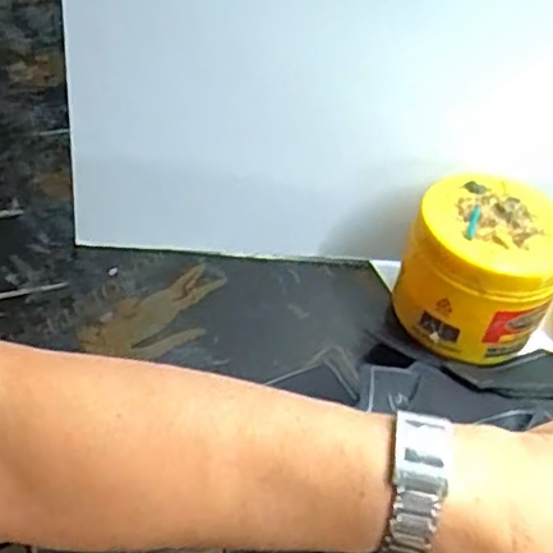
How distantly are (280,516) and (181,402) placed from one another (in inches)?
2.21

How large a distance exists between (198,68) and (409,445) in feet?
0.92

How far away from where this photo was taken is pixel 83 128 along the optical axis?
481mm

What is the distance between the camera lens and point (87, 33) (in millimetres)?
425

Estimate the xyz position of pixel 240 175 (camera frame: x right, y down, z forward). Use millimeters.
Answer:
(-25, -70, 529)

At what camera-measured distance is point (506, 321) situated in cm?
45.7

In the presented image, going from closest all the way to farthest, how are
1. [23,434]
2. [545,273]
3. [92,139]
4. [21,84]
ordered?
[23,434]
[545,273]
[92,139]
[21,84]

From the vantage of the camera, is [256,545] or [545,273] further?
[545,273]

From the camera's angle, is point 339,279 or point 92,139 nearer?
point 92,139

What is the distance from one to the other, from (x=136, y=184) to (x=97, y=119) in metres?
0.06

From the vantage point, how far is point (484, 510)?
0.28 metres

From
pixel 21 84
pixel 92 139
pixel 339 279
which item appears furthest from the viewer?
pixel 21 84

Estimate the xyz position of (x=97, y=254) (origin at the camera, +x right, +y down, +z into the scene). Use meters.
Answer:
(-0.126, -0.015, 0.535)

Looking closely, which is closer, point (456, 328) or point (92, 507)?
point (92, 507)

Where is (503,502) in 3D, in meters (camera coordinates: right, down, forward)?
(0.083, 0.082, 0.281)

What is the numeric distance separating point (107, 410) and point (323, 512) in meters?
0.09

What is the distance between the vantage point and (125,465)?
27.4 centimetres

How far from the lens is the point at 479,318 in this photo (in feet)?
1.50

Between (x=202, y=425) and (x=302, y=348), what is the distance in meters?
0.22

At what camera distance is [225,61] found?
18.44 inches

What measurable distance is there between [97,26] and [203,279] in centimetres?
18.3

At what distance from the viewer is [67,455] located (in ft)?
0.89

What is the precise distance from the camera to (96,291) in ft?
1.68
